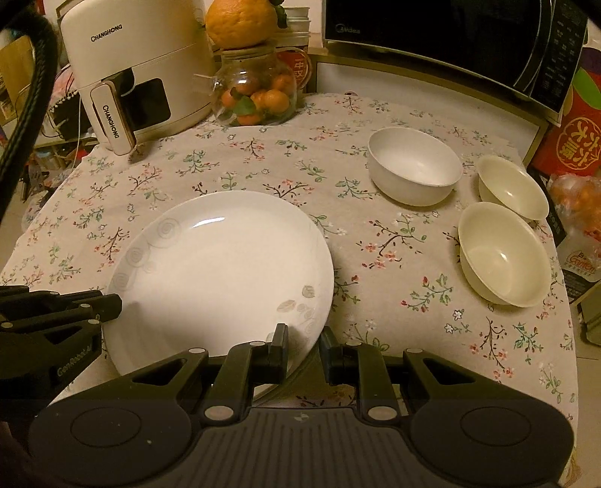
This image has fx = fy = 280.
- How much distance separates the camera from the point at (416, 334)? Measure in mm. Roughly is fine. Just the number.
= 208
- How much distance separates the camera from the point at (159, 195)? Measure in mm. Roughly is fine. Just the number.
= 296
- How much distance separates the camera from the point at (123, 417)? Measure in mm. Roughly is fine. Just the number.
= 46
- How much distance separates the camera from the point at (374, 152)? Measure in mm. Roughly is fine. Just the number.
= 295
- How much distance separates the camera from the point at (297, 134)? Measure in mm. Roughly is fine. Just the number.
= 355
